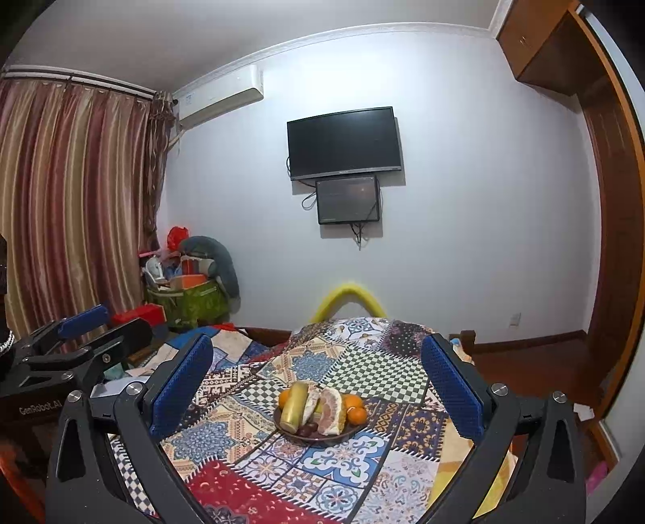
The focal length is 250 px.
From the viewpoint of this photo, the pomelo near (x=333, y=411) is 42 centimetres away.
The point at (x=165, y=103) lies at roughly 167 centimetres from the camera.
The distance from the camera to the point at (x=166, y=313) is 163 centimetres.
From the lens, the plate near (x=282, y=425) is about 39 centimetres away.
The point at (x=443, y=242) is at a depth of 142 centimetres.
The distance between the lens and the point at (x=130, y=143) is 151 centimetres.
